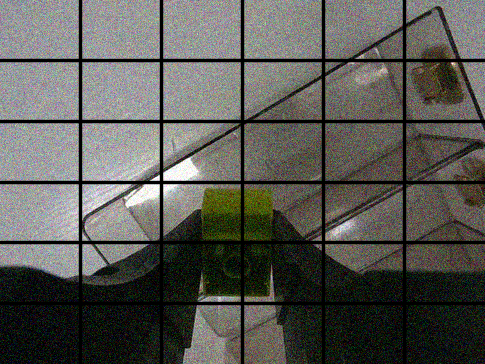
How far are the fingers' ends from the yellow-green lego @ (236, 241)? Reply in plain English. My estimate: 0.8 inches.
